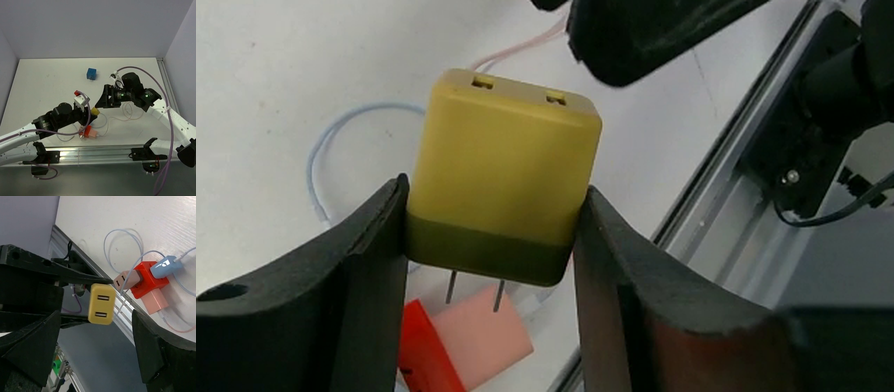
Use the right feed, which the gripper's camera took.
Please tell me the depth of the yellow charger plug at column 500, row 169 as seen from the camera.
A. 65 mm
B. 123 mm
B.
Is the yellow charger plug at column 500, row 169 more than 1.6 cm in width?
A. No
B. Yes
B.
